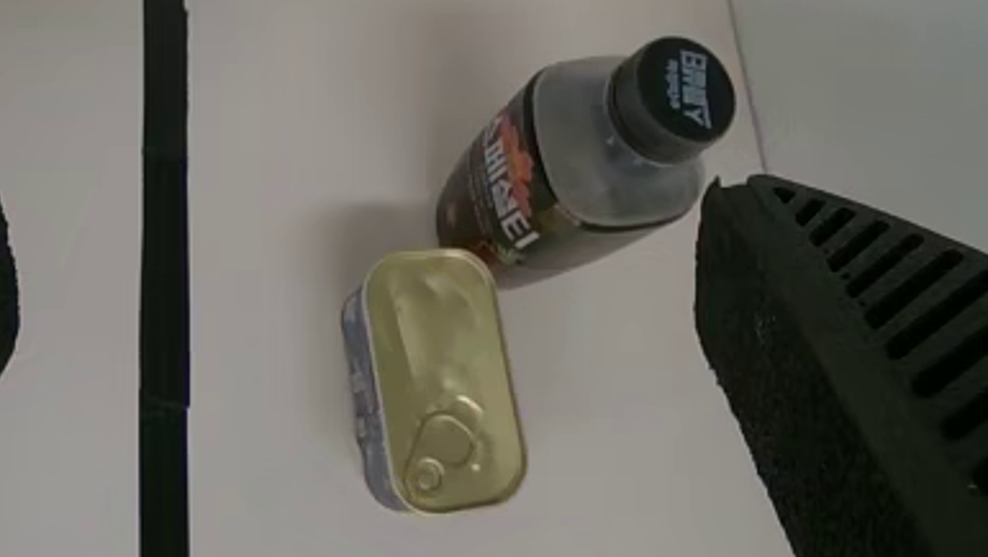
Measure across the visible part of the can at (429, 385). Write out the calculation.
Physical size ≈ 9.9 cm
Opposite edges: (404, 252), (454, 511)
Size in the image = √((454 - 404)² + (511 - 252)²) = 264 px
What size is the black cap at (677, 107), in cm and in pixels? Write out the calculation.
Physical size ≈ 3.7 cm
Opposite edges: (639, 50), (703, 146)
Size in the image = √((703 - 639)² + (146 - 50)²) = 115 px
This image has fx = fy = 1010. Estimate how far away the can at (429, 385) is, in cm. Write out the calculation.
Depth = focal length × physical size / size in the image = 1010 × 9.9 / 264 = 37.9 cm
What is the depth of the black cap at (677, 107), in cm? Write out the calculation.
Depth = focal length × physical size / size in the image = 1010 × 3.7 / 115 = 32.5 cm
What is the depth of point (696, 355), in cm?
48.5
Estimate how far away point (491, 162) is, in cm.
39.1
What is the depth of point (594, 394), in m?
0.46
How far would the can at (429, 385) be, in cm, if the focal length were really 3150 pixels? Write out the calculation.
Depth = focal length × physical size / size in the image = 3150 × 9.9 / 264 = 118.1 cm
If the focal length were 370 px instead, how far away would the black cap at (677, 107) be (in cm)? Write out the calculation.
Depth = focal length × physical size / size in the image = 370 × 3.7 / 115 = 11.9 cm
